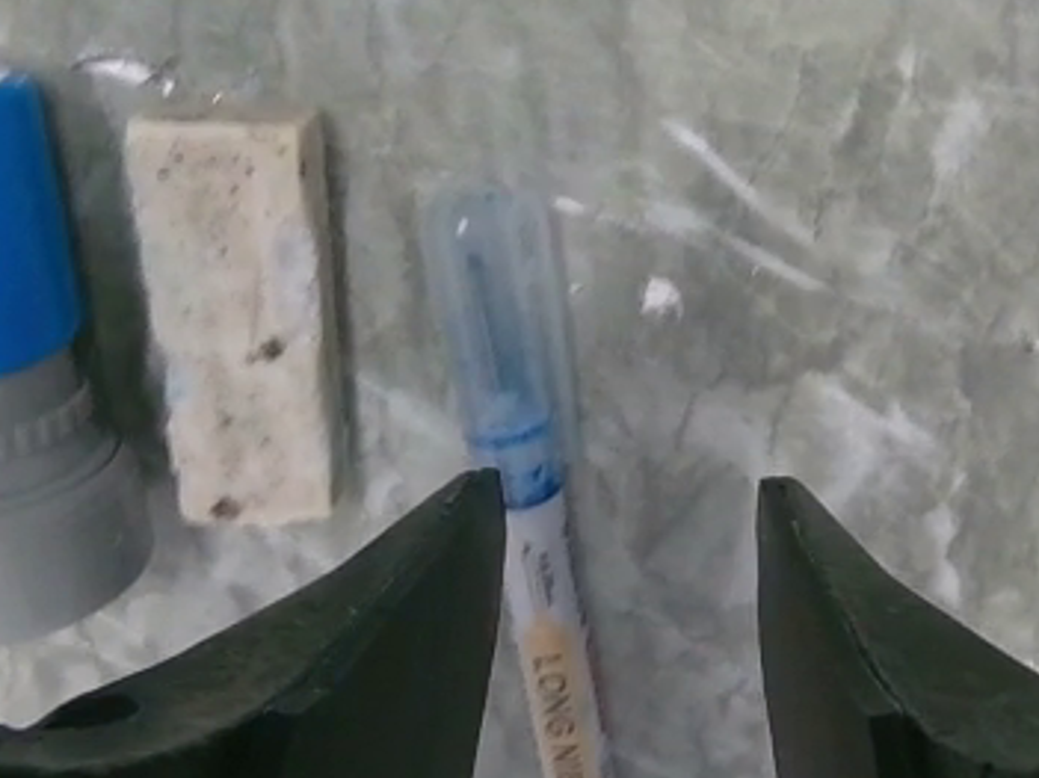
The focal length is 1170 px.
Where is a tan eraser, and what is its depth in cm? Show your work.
Position in the image: (235, 347)
Edge pixels: (148, 324), (343, 305)
Size in the image = √((343 − 148)² + (324 − 305)²) = 196 px
Physical size ≈ 2.3 cm
Depth = focal length × physical size / size in the image = 1170 × 2.3 / 196 = 13.7 cm
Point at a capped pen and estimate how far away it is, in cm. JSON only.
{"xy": [540, 658], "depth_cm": 16.7}
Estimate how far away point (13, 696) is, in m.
0.179
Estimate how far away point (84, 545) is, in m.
0.139
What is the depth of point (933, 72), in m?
0.143
